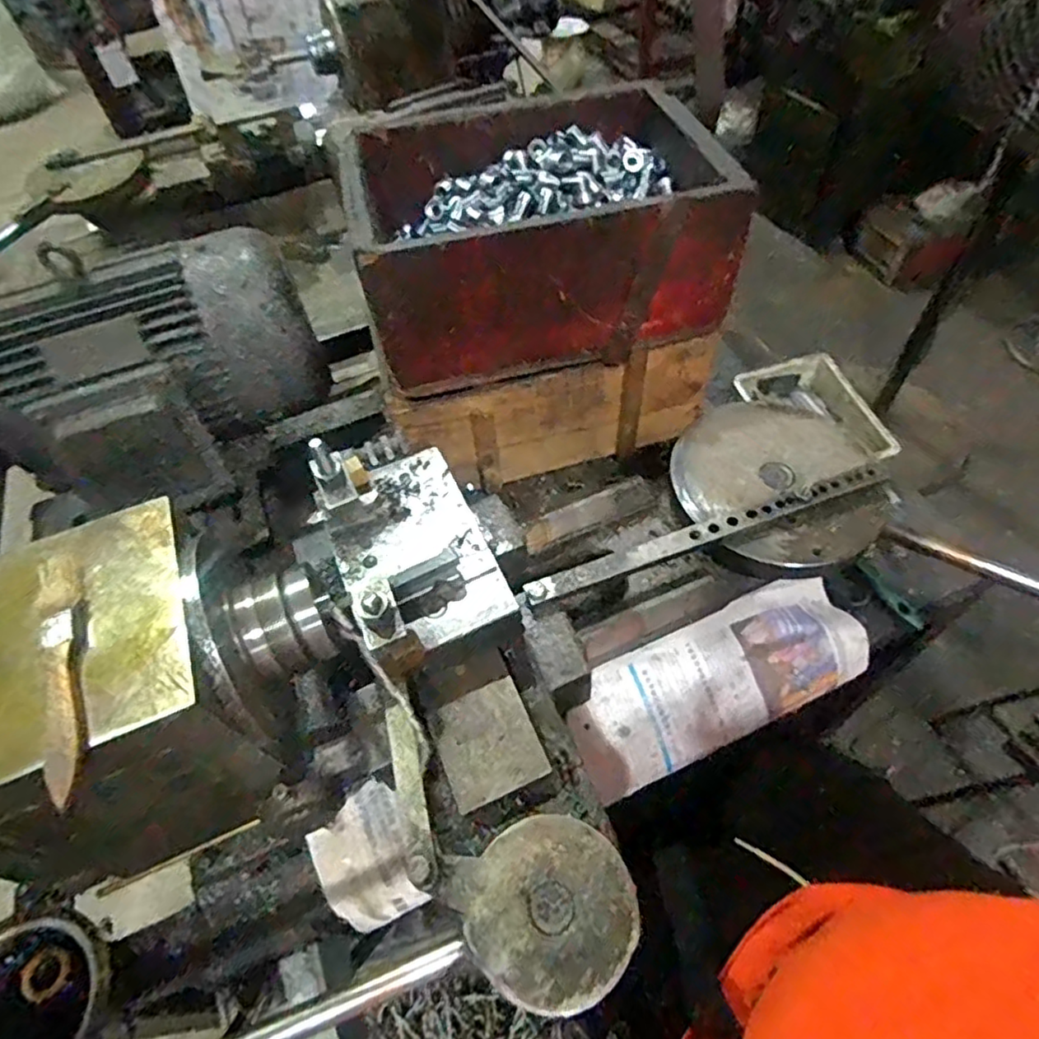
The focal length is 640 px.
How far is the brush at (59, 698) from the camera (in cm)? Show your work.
Edge pixels: (59, 555), (66, 809)
Physical size parallel to the image plane ≈ 13.8 cm
Apparent size = √((66 − 59)² + (809 − 555)²) = 254 px
Distance = focal length × physical size ÷ apparent size = 640 × 13.8 ÷ 254 = 34.8 cm
